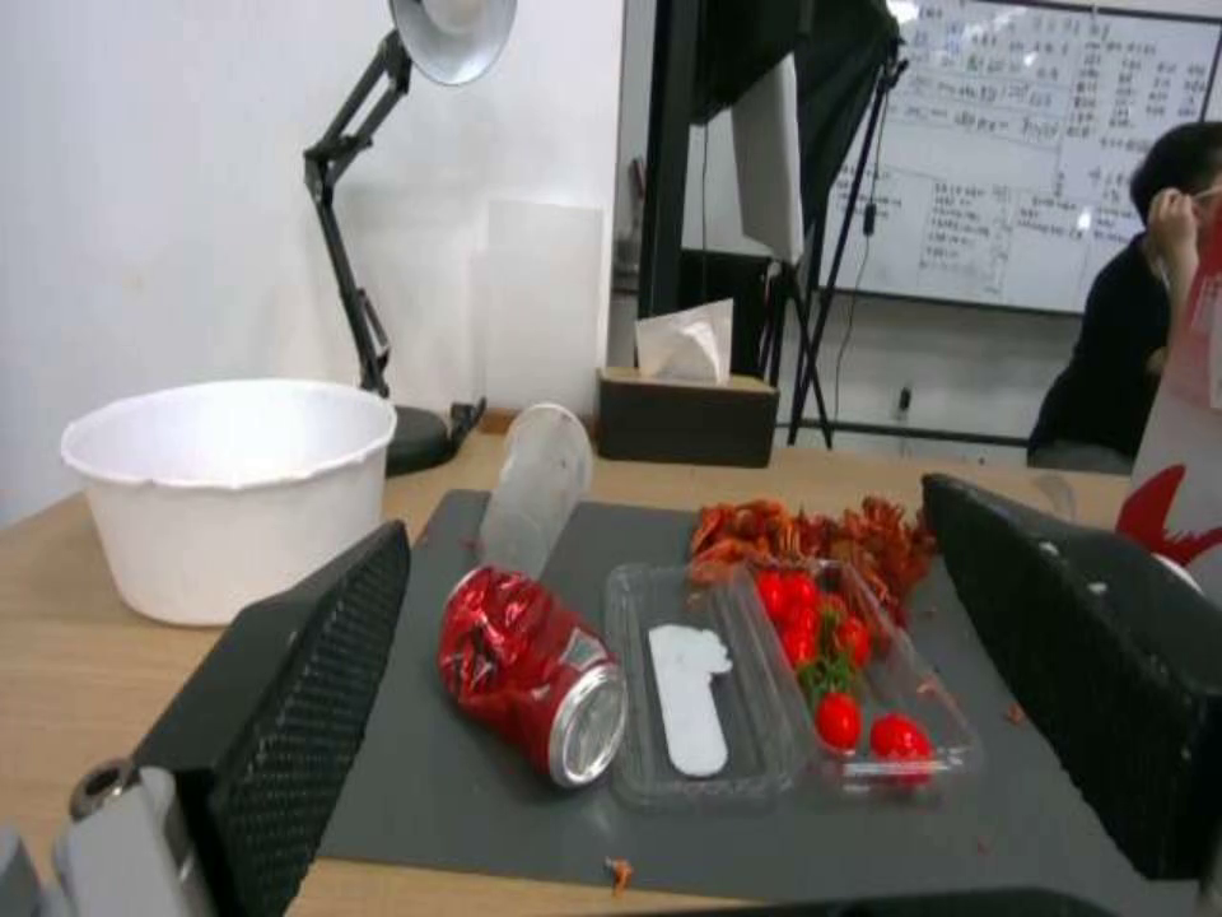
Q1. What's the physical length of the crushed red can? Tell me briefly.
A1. Roughly 13 centimeters.

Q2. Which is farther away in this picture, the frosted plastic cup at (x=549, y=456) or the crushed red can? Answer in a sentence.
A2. It's the frosted plastic cup.

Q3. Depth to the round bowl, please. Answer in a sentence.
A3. It's roughly 40 centimeters from the lens.

